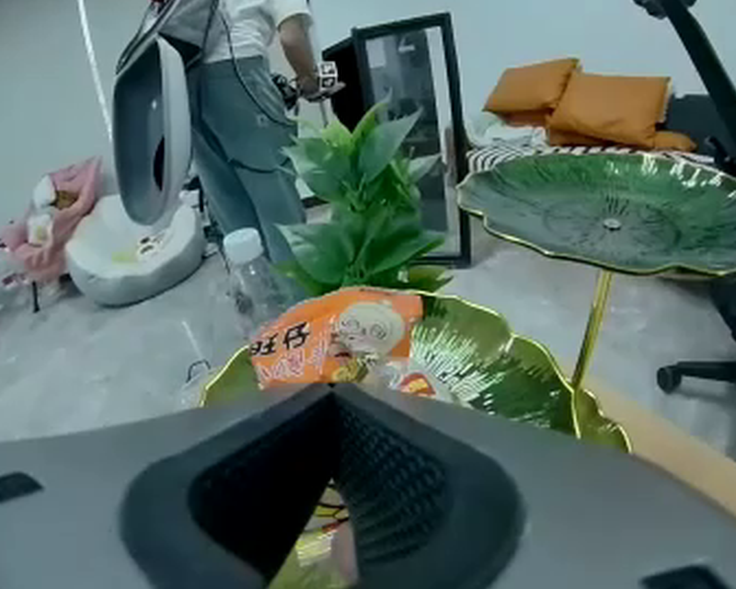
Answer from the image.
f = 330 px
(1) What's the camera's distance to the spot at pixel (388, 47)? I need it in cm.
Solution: Approx. 104.2 centimeters.
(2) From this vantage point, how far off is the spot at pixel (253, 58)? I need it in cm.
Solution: Approx. 75.9 centimeters.
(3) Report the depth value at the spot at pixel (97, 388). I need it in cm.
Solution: Approx. 112.1 centimeters.
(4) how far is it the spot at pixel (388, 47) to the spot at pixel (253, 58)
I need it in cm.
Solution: Approx. 57.8 centimeters.
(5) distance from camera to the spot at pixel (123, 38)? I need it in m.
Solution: Approx. 1.619 meters.
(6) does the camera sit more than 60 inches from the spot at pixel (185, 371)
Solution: No.
